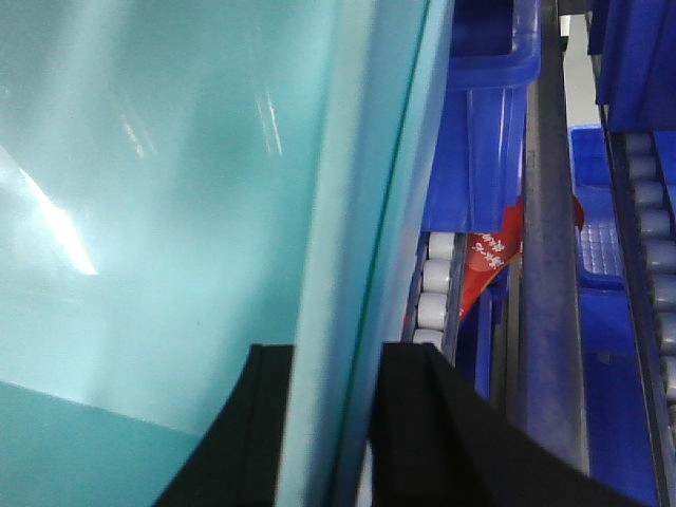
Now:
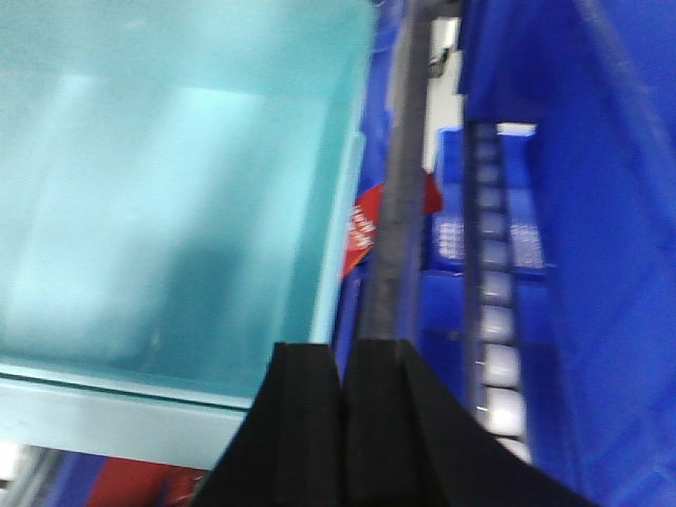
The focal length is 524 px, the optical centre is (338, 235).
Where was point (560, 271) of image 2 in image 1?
out of view
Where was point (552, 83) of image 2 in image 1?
out of view
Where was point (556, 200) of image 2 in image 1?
out of view
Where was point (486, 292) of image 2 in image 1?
[666, 341]
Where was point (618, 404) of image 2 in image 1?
out of view
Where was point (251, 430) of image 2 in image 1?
on the gripper
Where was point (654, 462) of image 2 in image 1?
out of view
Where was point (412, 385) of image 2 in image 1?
on the gripper
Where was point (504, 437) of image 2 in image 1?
out of view
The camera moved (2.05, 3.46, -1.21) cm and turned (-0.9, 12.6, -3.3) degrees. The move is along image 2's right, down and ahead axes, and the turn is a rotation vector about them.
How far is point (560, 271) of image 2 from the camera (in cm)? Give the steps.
In image 1: out of view, so can't triangulate
Estimated depth ≈ 44.1 cm
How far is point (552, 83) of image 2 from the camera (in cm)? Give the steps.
In image 1: out of view, so can't triangulate
Estimated depth ≈ 53.0 cm
